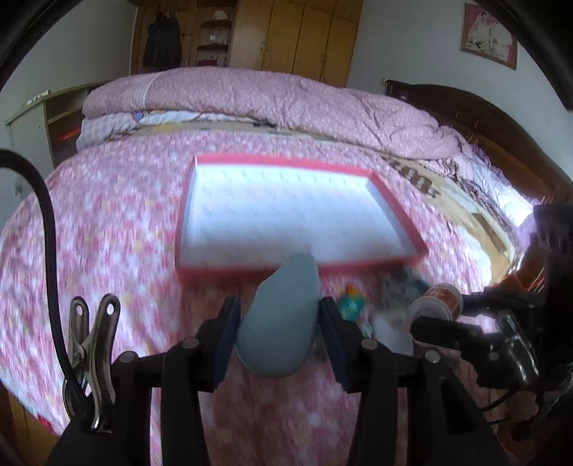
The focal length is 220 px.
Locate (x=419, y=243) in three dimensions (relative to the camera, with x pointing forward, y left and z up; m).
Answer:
(0.253, -0.193, 0.002)

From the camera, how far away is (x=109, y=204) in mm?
212

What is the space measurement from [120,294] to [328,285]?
7.93 inches

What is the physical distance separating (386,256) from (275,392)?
0.205 metres

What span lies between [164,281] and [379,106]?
89.5 centimetres

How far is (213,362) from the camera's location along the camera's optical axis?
72 mm

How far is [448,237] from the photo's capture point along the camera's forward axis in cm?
28.9

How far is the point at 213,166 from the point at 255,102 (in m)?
0.508

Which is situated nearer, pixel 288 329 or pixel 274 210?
pixel 288 329

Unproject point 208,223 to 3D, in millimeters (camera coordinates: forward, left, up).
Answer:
(228, 75, 23)

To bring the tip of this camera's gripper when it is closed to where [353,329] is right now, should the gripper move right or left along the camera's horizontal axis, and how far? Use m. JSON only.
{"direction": "right", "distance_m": 0.036}

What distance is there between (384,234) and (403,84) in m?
2.183

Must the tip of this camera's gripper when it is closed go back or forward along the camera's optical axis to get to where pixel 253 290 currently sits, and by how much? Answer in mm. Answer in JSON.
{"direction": "forward", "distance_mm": 63}

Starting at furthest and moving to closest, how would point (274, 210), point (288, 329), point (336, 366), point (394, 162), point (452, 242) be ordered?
1. point (394, 162)
2. point (452, 242)
3. point (274, 210)
4. point (288, 329)
5. point (336, 366)

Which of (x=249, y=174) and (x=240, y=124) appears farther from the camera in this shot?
(x=240, y=124)

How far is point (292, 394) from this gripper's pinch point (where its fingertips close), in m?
0.087

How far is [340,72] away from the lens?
2.223 meters

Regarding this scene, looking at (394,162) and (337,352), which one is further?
(394,162)

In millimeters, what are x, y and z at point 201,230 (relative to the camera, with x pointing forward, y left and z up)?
(219, 80, 15)

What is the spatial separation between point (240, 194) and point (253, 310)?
0.182 metres

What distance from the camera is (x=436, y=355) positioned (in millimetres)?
64

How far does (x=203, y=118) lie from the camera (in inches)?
24.28

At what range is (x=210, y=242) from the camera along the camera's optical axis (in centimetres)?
21.3

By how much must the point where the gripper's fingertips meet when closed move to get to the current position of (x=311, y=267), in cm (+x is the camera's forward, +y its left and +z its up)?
(0.7, -2.2, 2.1)

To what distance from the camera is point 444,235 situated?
289mm

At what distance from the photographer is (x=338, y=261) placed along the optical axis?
23.4cm

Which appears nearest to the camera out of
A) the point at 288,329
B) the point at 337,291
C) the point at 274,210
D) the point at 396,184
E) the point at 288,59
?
the point at 288,329
